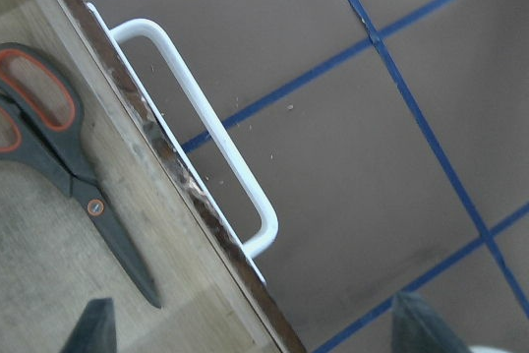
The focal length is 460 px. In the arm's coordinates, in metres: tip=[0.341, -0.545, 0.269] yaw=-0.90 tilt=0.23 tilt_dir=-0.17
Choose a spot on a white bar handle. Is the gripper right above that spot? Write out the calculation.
White bar handle: pixel (225, 144)
Spot straight below the gripper: (199, 241)
Offset right in the picture ≈ 0.016 m
Offset up in the picture ≈ 0.064 m
Picture right, in the arm's axes = (cos(yaw), sin(yaw)) = (cos(-0.90), sin(-0.90)) = (0.622, -0.783)
Picture up, in the arm's axes = (-sin(yaw), cos(yaw)) = (0.783, 0.622)
Move = offset right × picture right + offset up × picture up = 0.016 × (0.622, -0.783) + 0.064 × (0.783, 0.622) = (0.060, 0.027) m
Goal = tip + move = (0.341, -0.545) + (0.060, 0.027) = (0.401, -0.518) m
Length of the move = √(0.060² + 0.027²) = 0.066 m
Lined up (within 0.02 m)? 0.066 ≥ 0.02, so no
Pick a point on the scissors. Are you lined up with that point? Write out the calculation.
Scissors: pixel (47, 151)
Spot straight below the gripper: (199, 241)
Offset right in the picture ≈ -0.095 m
Offset up in the picture ≈ 0.062 m
Picture right, in the arm's axes = (cos(yaw), sin(yaw)) = (cos(-0.90), sin(-0.90)) = (0.622, -0.783)
Picture up, in the arm's axes = (-sin(yaw), cos(yaw)) = (0.783, 0.622)
Move = offset right × picture right + offset up × picture up = -0.095 × (0.622, -0.783) + 0.062 × (0.783, 0.622) = (-0.011, 0.113) m
Goal = tip + move = (0.341, -0.545) + (-0.011, 0.113) = (0.330, -0.432) m
Length of the move = √((-0.011)² + 0.113²) = 0.114 m
Lined up (within 0.02 m)? 0.114 ≥ 0.02, so no
